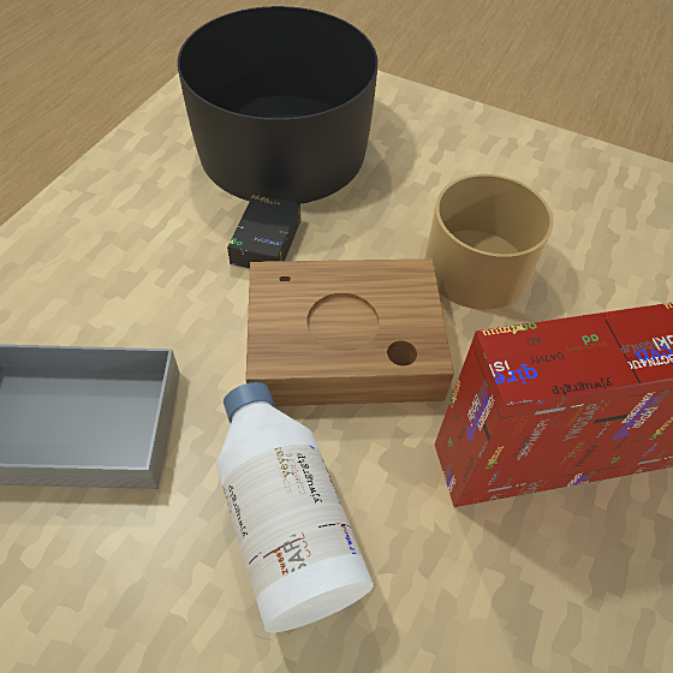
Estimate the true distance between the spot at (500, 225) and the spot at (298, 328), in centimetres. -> About 20.5 centimeters
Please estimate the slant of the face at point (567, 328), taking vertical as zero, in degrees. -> About 90 degrees
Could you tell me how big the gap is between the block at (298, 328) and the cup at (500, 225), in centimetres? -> About 0.7 centimeters
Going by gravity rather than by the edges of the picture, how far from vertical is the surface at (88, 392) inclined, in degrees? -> About 90 degrees
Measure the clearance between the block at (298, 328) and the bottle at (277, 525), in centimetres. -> About 0.4 centimeters
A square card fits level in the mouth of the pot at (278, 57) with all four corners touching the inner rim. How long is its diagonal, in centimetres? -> About 15.9 centimeters
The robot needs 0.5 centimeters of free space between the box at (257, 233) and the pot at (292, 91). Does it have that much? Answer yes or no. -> Yes
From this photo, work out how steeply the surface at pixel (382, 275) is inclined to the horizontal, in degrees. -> About 0 degrees
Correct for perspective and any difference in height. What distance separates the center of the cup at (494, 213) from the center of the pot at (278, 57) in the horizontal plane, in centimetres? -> About 21.8 centimeters
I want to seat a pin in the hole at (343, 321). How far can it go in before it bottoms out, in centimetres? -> About 0.4 centimeters
